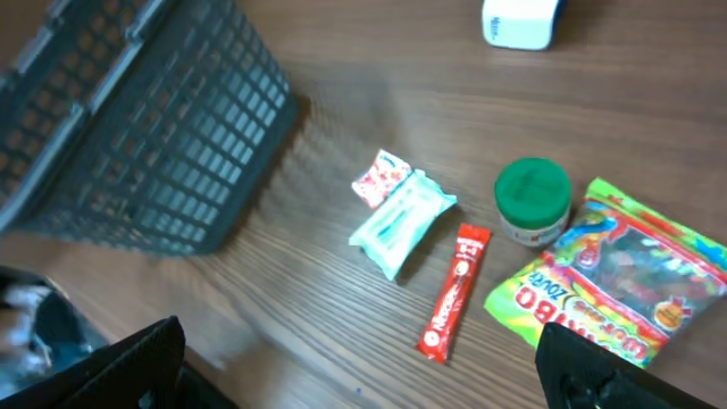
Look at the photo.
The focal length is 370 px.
Query: What is the distance that the fingertips are from the Haribo bag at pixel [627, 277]?
Result: That's about 0.336 m.
Query: Relative to the TCP, is the red coffee stick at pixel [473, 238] off to the right? True or false?
Result: true
Query: Along the approach axis only, how far from the fingertips to the red coffee stick?
Result: 0.300 m ahead.
